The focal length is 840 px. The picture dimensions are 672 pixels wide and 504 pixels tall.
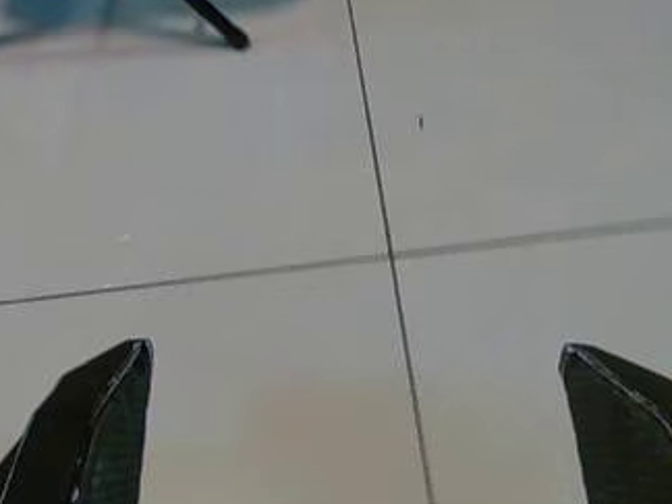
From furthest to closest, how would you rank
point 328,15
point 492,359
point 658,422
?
point 328,15, point 492,359, point 658,422

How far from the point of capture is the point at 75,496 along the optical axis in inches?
3.06

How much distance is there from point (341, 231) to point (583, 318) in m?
0.263

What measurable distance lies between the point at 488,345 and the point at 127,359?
30.70 inches

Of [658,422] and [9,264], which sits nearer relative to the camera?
[658,422]

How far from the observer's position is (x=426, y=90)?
3.329 ft

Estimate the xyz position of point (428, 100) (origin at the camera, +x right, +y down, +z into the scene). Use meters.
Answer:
(0.107, -0.175, 1.008)

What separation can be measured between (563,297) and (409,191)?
19.8 centimetres

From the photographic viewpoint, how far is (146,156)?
0.998 meters

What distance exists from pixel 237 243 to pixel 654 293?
42.9 cm

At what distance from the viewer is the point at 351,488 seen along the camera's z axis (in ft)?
2.606

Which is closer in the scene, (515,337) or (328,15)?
(515,337)

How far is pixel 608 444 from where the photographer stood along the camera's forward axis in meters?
0.100

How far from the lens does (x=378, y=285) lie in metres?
0.894

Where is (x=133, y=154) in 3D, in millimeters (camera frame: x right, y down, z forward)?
(-237, -114, 1001)

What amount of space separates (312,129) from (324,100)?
4.5 centimetres

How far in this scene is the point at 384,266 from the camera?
0.905m

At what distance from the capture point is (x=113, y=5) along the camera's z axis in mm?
1141

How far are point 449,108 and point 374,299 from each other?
258 mm

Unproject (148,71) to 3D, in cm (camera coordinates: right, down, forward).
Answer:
(-23.5, -22.5, 106.8)

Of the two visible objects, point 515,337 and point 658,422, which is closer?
point 658,422

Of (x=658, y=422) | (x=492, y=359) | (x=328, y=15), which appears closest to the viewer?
(x=658, y=422)

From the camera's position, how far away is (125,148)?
100.7 cm
